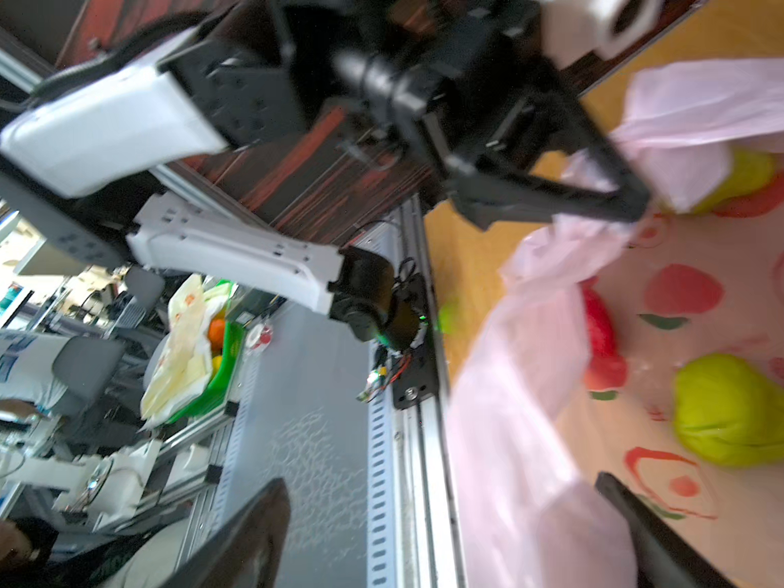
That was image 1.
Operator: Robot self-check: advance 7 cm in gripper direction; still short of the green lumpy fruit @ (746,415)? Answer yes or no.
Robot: yes
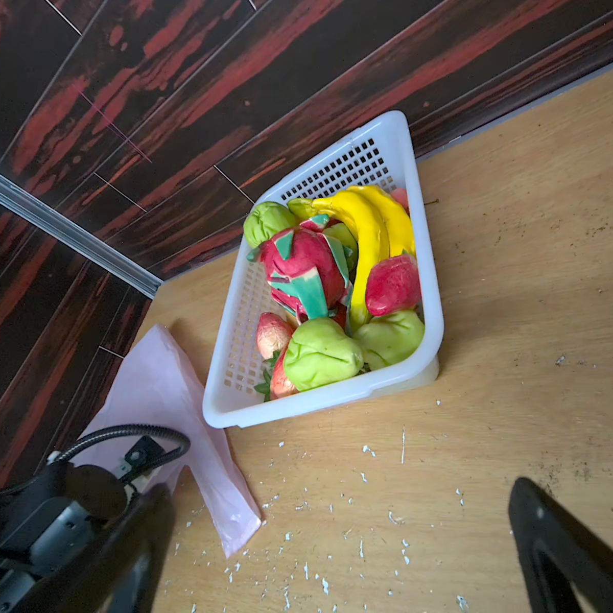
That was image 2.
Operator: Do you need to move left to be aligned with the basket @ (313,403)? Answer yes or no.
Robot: yes
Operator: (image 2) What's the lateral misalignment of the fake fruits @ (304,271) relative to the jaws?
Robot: left 3.1 cm
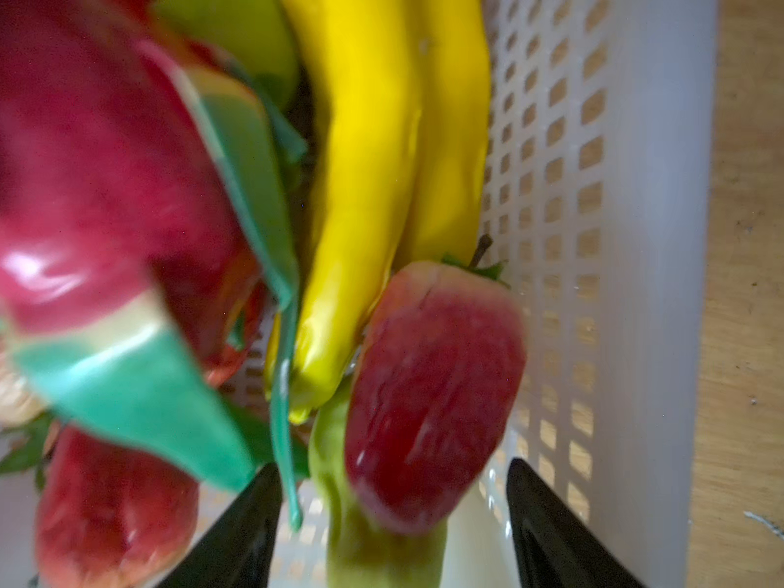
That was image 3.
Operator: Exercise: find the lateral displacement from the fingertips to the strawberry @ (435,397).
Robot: right 1.3 cm
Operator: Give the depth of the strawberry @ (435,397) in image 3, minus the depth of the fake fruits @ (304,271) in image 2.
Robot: -26.7 cm
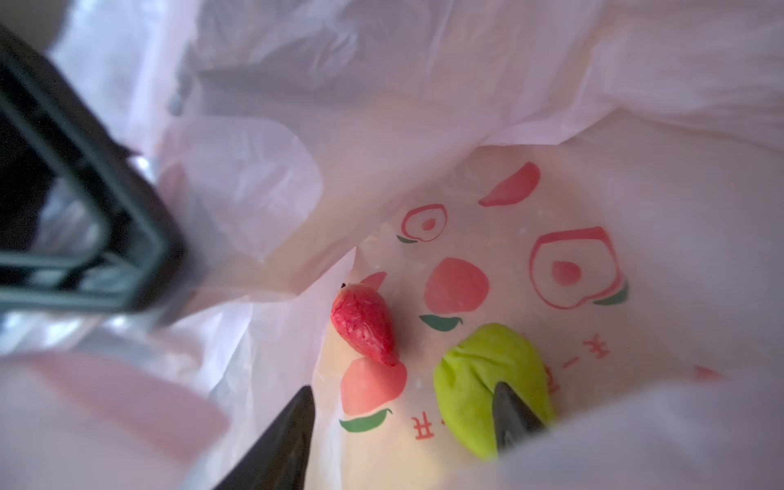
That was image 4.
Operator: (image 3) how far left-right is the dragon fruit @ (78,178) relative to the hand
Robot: left 6.1 cm
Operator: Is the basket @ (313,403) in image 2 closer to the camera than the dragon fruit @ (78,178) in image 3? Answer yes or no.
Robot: no
